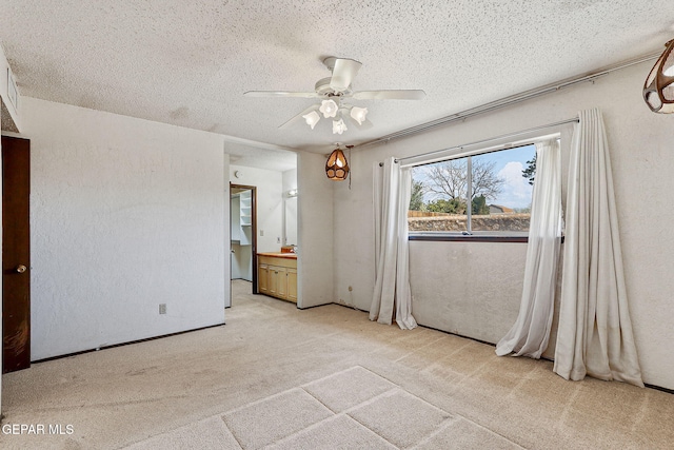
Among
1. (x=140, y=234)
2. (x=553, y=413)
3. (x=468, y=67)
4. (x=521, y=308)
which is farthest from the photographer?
(x=140, y=234)

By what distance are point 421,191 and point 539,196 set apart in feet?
5.16

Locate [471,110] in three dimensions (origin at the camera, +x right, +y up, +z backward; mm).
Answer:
(1428, 1221, -3410)

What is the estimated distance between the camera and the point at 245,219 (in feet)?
25.1

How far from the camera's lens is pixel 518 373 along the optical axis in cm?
273

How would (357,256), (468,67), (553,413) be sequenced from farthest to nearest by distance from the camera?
(357,256) → (468,67) → (553,413)

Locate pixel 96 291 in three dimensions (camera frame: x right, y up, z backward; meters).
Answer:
(-2.51, -0.69, -3.34)

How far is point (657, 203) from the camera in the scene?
2.41 metres

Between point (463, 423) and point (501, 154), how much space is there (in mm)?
2692

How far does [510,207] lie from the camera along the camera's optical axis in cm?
343

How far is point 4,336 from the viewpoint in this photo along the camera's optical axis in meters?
2.78

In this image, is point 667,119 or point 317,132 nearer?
point 667,119

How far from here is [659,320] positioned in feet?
7.86

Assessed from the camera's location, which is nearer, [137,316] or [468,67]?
[468,67]

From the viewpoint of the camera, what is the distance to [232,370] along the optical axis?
283 cm

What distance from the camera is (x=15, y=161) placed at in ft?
9.48

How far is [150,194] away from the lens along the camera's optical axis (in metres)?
3.68

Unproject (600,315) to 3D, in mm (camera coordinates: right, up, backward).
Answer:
(2101, -721, -2553)

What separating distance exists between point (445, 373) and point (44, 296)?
12.5ft

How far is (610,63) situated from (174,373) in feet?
14.3

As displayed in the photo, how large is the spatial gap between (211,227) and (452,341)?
3.22 m

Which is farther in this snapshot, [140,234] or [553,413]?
[140,234]

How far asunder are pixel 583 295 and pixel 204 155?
167 inches
